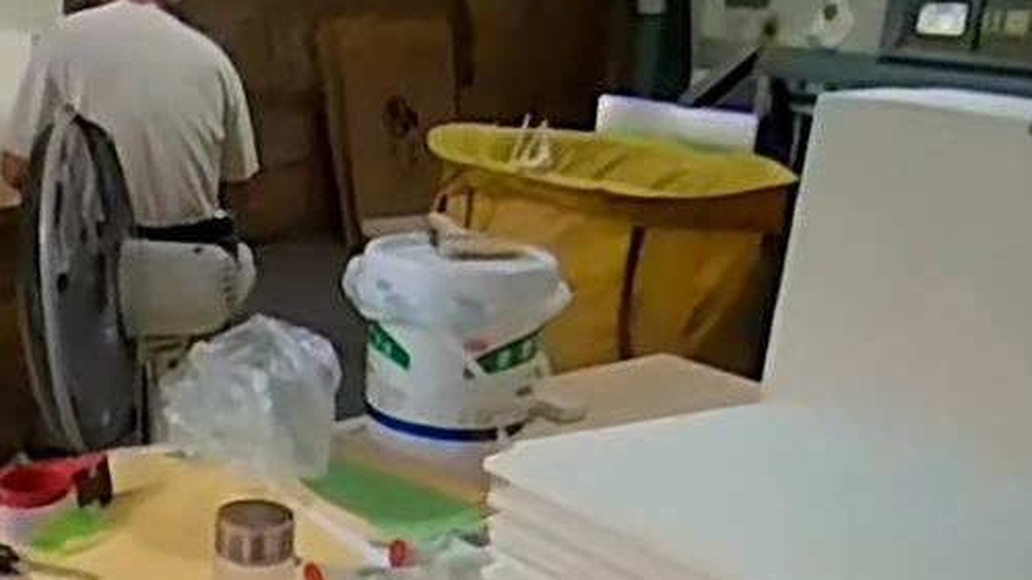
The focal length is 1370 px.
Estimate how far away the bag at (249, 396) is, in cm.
156.2
